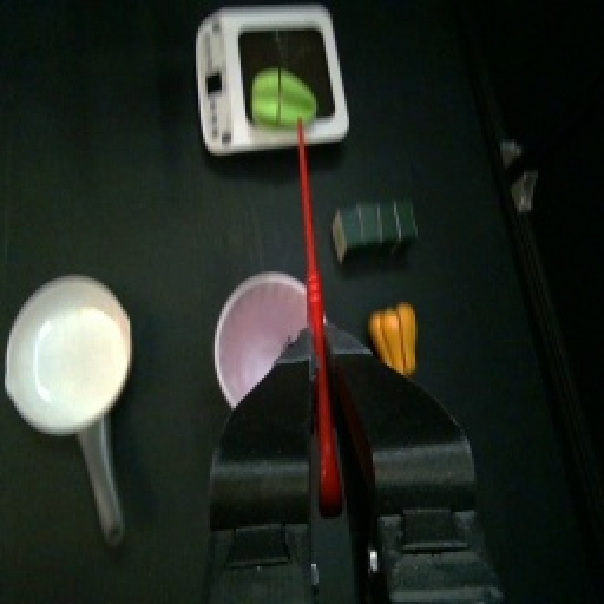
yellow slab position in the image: no yellow slab in view
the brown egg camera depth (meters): not visible
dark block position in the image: column 378, row 230
